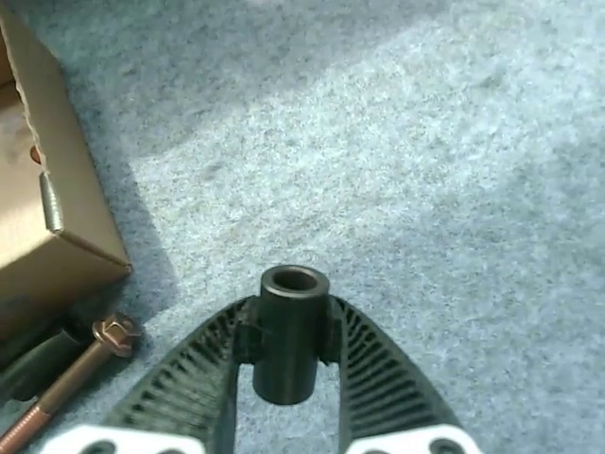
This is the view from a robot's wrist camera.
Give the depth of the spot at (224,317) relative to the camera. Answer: 10.9 centimeters
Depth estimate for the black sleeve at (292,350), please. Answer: 11.0 centimeters
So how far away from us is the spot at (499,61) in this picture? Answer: 21.0 centimeters
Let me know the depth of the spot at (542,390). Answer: 16.0 centimeters
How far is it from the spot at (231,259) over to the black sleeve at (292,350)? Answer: 9.2 centimeters
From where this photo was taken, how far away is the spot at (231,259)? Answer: 19.4 centimeters
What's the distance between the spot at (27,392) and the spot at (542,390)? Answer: 20.4 centimeters
